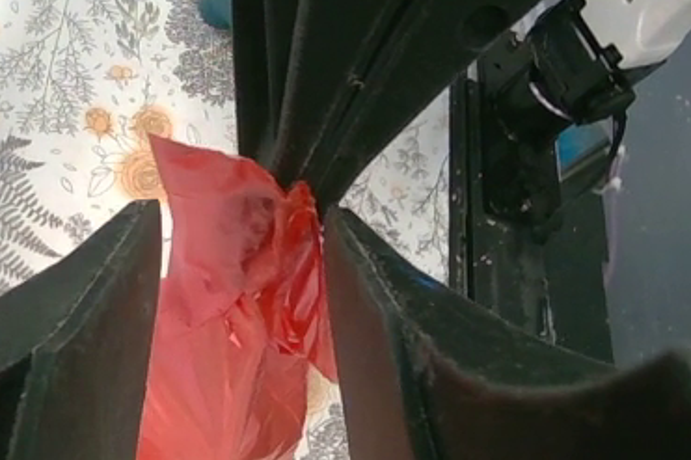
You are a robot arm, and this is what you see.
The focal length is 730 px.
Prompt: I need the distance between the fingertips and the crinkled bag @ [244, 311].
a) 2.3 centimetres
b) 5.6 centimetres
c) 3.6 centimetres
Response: a

